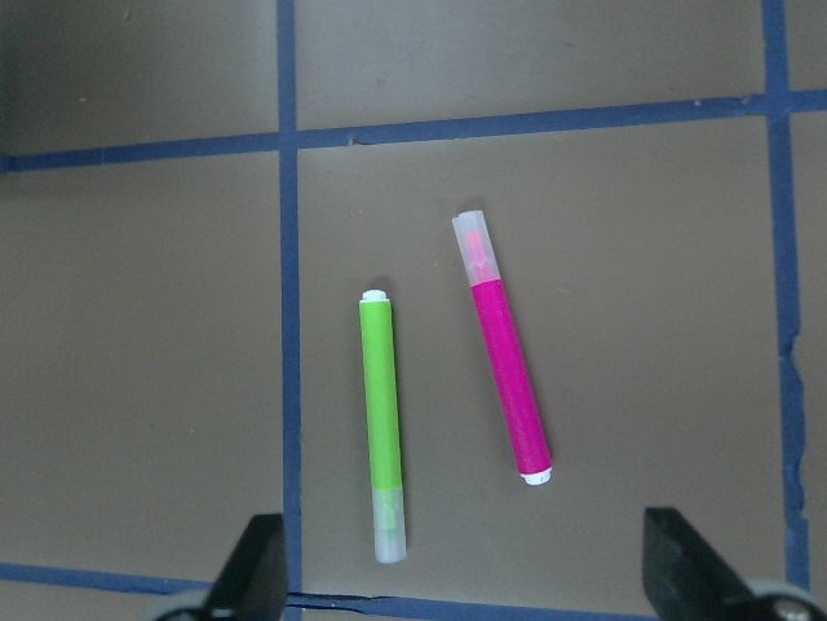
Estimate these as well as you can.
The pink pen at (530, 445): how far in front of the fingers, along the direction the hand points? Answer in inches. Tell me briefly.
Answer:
About 4.7 inches, forward only.
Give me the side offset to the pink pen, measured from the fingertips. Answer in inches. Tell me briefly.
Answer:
My estimate is 1.6 inches to the right.
